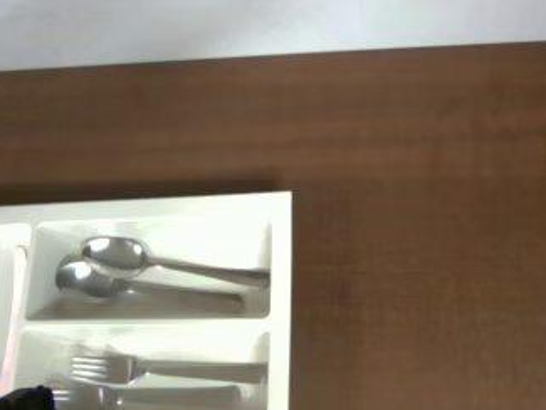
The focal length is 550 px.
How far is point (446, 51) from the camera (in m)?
0.58
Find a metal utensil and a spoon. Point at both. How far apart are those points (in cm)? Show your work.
Metal utensil: at (120, 256), depth ≈ 54.2 cm
Spoon: at (98, 288), depth ≈ 53.5 cm
Difference in the image plane ≈ 3.6 cm
Depth difference = 54.2 − 53.5 = 0.7 cm
Total distance = √(difference in the image plane² + depth difference²) = √(3.6² + 0.7²) = 3.7 cm
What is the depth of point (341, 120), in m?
0.57
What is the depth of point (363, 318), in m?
0.50
